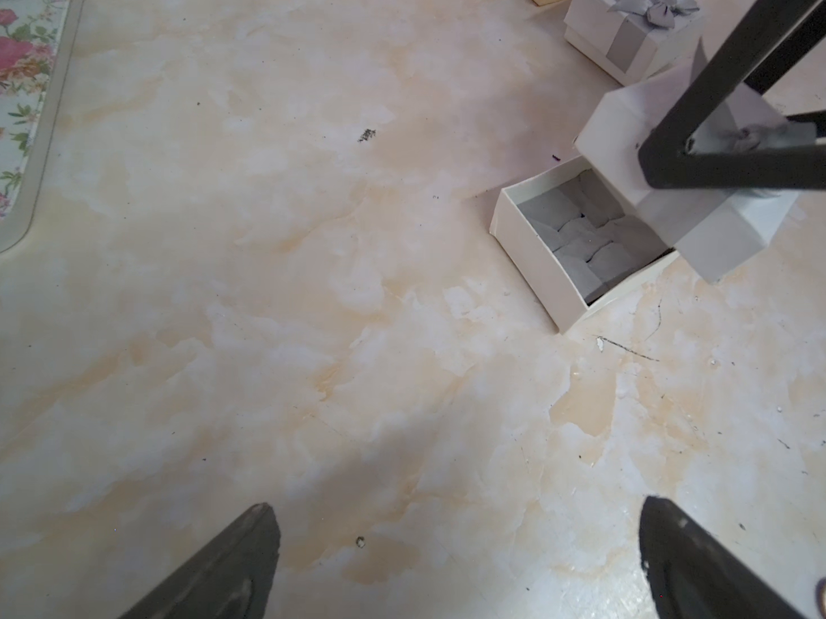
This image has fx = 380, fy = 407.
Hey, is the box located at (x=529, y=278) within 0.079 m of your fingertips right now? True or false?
false

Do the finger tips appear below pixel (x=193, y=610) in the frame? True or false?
false

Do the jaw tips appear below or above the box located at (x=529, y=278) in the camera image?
below

